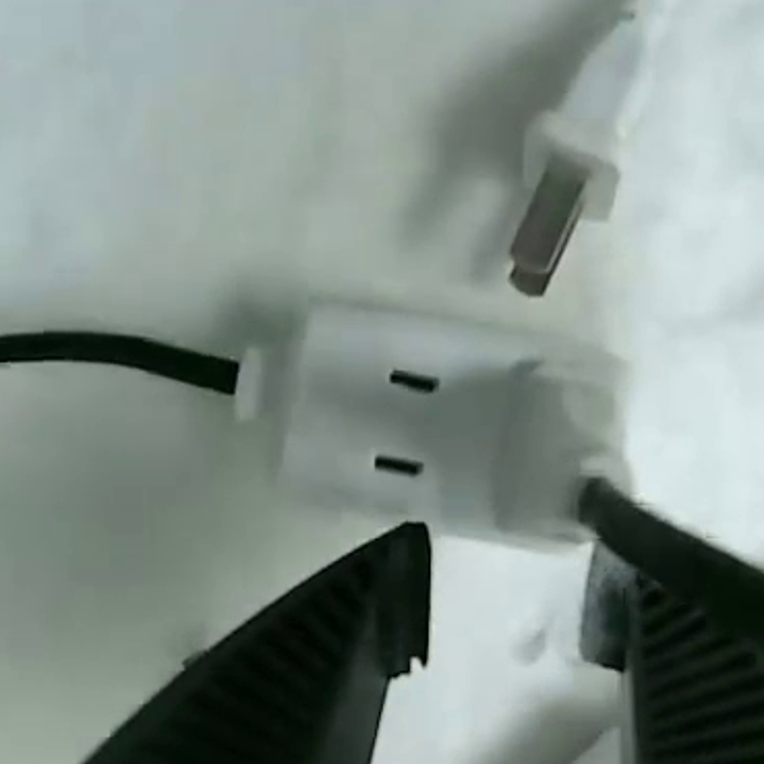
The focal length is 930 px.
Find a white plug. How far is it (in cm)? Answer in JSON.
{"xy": [462, 427], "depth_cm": 13.5}
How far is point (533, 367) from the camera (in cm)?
13.5
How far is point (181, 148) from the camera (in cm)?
13.7
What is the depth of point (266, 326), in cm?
14.0
